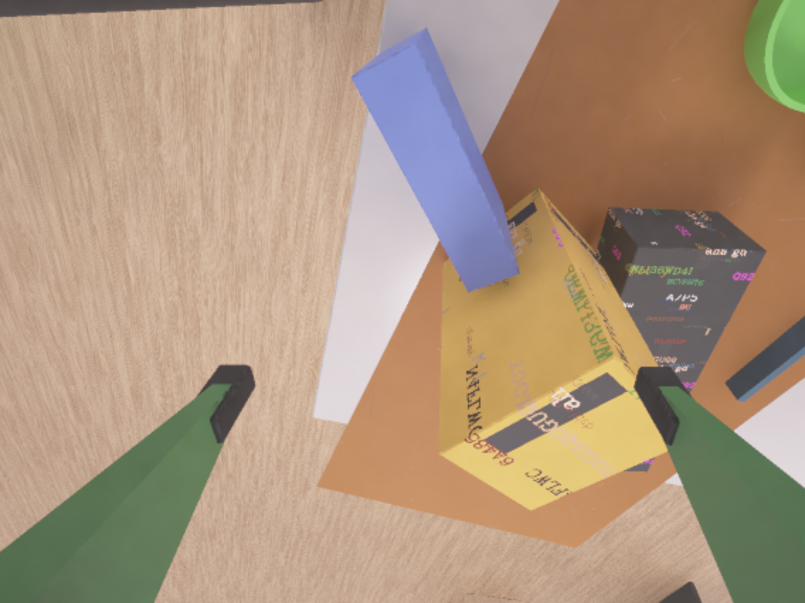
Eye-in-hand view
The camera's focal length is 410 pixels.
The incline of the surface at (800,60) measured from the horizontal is 0°.
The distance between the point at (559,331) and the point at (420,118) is 5 inches.
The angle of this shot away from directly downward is 39°.
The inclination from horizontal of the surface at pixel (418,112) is 0°.
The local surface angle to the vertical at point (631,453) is 90°.
